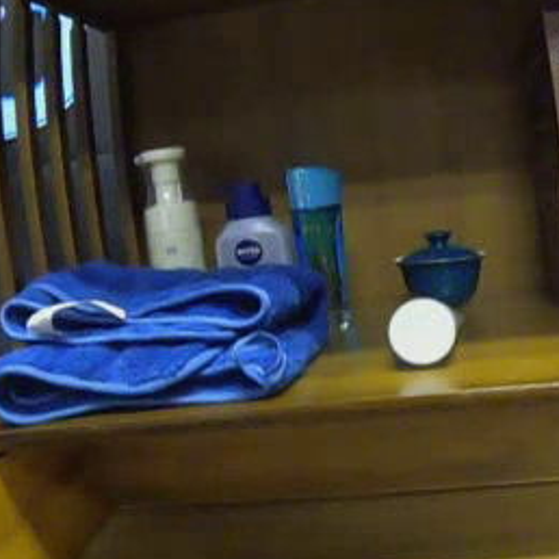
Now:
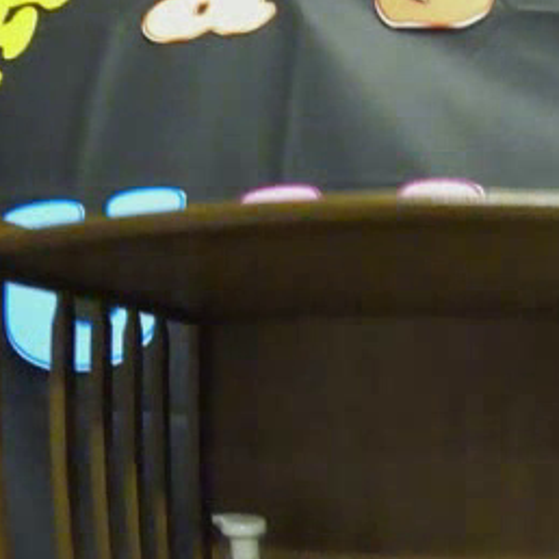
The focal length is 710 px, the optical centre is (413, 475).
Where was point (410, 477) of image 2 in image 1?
[323, 125]
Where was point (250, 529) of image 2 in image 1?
[168, 155]
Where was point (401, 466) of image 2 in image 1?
[314, 117]
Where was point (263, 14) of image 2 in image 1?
out of view
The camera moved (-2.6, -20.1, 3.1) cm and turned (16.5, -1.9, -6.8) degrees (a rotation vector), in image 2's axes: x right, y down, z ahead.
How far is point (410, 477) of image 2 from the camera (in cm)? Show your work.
Same point in image 1: (323, 125)
Lens distortion: too large to triangulate
Depth ≈ 63.7 cm
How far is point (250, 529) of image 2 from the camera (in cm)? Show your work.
Same point in image 1: (168, 155)
Lens distortion: too large to triangulate
Depth ≈ 51.7 cm
